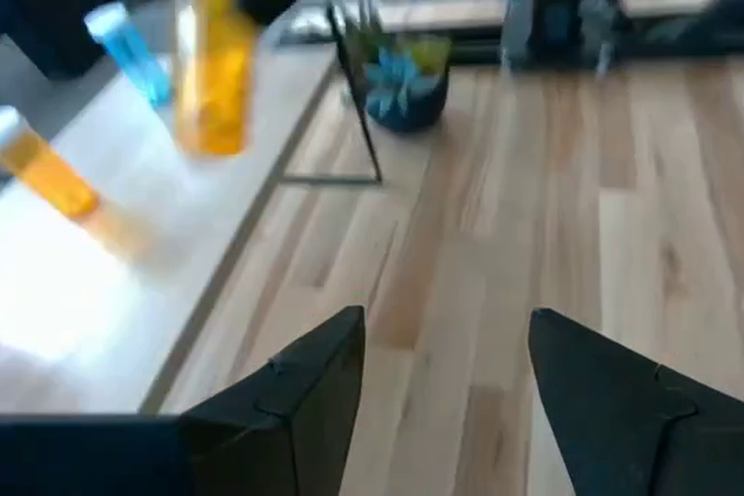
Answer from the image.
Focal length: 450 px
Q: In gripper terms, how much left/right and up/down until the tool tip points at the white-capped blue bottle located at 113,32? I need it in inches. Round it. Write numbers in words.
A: left: eight inches / up: four inches
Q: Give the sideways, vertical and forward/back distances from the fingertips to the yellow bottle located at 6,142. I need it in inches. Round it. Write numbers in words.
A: left: nine inches / up: one inch / forward: five inches
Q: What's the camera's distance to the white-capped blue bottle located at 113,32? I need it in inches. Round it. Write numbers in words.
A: twelve inches
